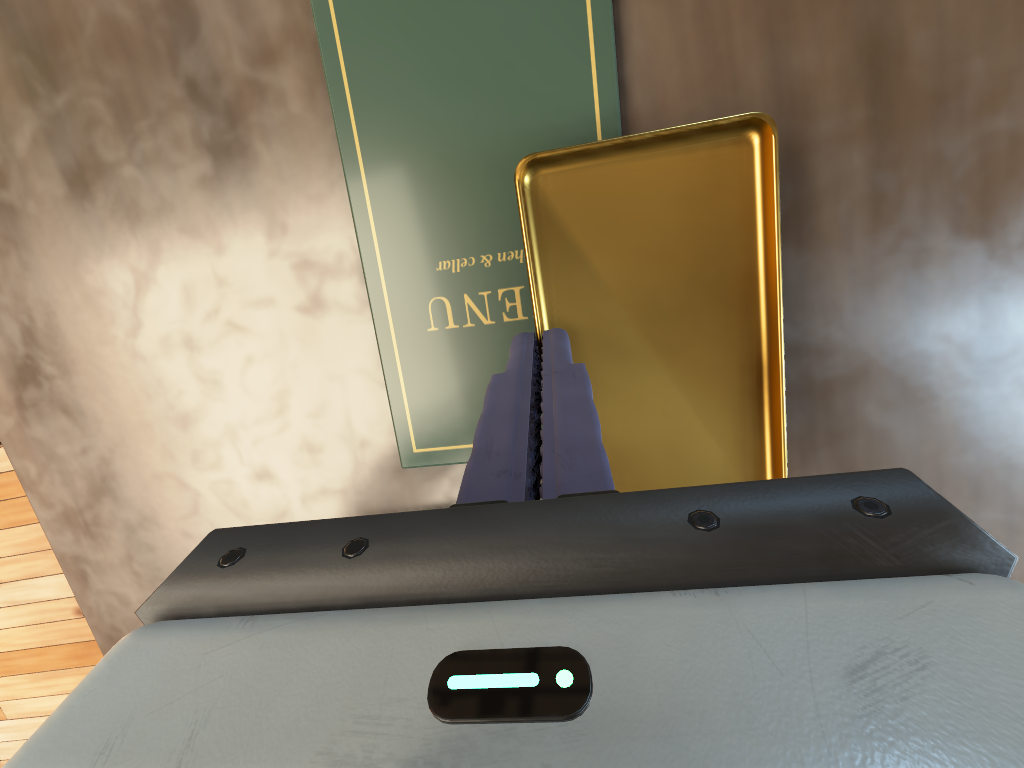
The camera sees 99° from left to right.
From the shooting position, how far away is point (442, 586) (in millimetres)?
65

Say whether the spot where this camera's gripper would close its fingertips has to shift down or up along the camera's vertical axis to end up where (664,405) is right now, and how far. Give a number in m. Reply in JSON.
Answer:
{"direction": "down", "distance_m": 0.025}

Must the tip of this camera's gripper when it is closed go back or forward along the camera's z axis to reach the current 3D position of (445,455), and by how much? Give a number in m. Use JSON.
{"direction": "forward", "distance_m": 0.061}

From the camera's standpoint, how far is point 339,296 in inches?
10.31

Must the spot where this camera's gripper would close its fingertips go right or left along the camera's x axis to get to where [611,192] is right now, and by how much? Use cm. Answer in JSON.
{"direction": "right", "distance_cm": 3.0}

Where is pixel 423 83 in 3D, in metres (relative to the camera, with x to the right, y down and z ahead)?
(-0.046, -0.155, 0.224)

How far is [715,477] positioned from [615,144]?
16.4 cm

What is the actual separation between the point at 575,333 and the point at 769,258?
91 millimetres

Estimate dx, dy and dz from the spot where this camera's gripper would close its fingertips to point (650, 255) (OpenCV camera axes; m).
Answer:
(0.049, -0.045, -0.008)

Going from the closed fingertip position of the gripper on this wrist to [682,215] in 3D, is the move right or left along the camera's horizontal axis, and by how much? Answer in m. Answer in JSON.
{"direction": "right", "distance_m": 0.062}

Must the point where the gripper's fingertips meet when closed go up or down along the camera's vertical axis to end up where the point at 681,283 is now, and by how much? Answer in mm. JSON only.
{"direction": "up", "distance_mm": 32}

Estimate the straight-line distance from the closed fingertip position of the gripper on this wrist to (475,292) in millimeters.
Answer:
63

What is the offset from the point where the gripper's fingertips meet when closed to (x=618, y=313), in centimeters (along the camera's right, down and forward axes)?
(3.6, -1.9, -0.1)

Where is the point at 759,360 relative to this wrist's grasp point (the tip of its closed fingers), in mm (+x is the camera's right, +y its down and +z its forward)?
(103, 3, -1)

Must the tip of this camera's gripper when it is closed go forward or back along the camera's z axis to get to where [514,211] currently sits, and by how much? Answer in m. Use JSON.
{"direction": "forward", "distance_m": 0.026}

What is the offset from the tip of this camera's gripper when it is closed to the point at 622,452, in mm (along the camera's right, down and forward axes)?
(42, 49, 13)

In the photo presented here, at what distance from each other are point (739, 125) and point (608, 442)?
151mm

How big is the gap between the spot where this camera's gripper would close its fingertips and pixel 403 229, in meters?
0.109

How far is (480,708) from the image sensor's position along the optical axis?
48mm

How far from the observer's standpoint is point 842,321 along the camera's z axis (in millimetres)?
237
